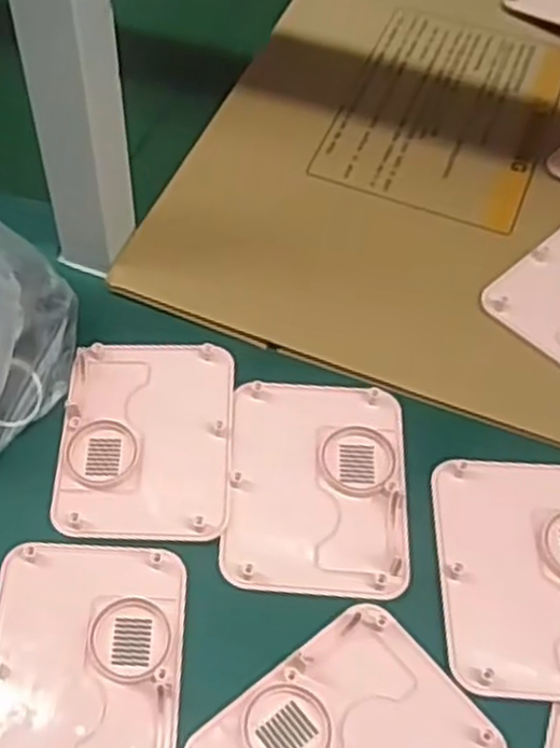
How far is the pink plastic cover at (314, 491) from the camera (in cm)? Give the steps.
Endpoints: (314, 385), (314, 595)
Real size ~ 11.4 cm
Size in pixels = 595 - 385 = 210 px
Focal length ~ 850 px
Distance = focal length * real size / size in pixels = 850 * 11.4 / 210 = 46.1 cm
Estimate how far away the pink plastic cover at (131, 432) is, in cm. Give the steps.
Endpoints: (141, 345), (141, 542)
Real size ~ 11.2 cm
Size in pixels = 542 - 345 = 197 px
Distance = focal length * real size / size in pixels = 850 * 11.2 / 197 = 48.3 cm
